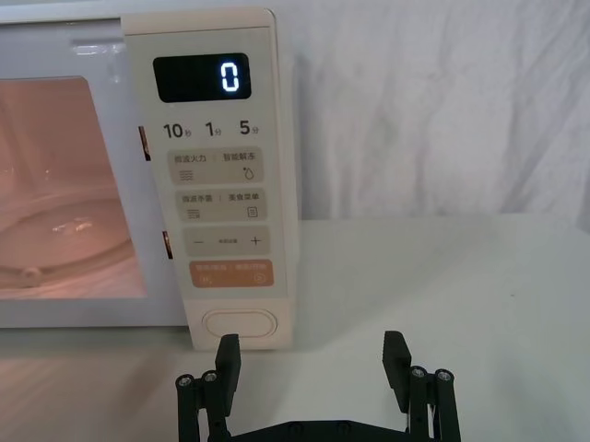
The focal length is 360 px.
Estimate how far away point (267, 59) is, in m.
0.195
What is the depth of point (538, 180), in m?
0.583
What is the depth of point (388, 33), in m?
0.488
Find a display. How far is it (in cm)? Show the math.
Position in the image: (203, 76)
Endpoints: (155, 80), (249, 75)
Span in pixels = sqrt((249 - 155)**2 + (80 - 75)**2) = 94 px
Physical span ~ 5.2 cm
Distance from the camera = focal length * physical span / span in pixels = 360 * 5.2 / 94 = 19.9 cm
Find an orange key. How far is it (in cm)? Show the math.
Position in the image: (231, 274)
Endpoints: (191, 274), (273, 272)
Span in pixels = sqrt((273 - 191)**2 + (274 - 272)**2) = 82 px
Physical span ~ 5.9 cm
Distance from the camera = focal length * physical span / span in pixels = 360 * 5.9 / 82 = 25.9 cm
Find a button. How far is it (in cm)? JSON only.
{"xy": [240, 323], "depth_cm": 27.8}
